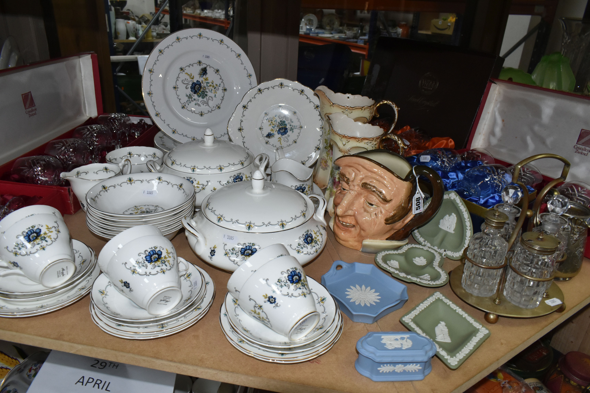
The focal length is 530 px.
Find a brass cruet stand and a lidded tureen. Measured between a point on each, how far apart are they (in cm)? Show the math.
Brass cruet stand: pixel (498, 299), depth ≈ 82.0 cm
Lidded tureen: pixel (256, 222), depth ≈ 79.3 cm
Gap in the image plane ≈ 39.0 cm
Depth gap = 82.0 - 79.3 = 2.7 cm
Distance = sqrt(gap in the image plane^2 + depth gap^2) = sqrt(39.0^2 + 2.7^2) = 39.1 cm
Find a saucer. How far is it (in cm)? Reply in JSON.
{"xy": [134, 310], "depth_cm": 75.2}
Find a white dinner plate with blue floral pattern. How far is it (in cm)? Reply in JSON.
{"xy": [196, 83], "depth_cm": 117.5}
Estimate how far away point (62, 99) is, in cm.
130.4
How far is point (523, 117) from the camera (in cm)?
116.5
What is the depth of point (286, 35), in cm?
146.0
